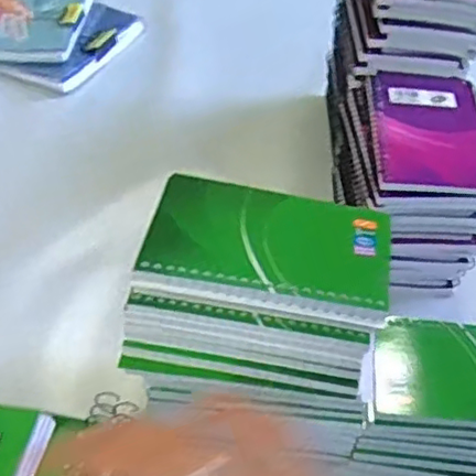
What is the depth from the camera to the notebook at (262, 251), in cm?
37.8
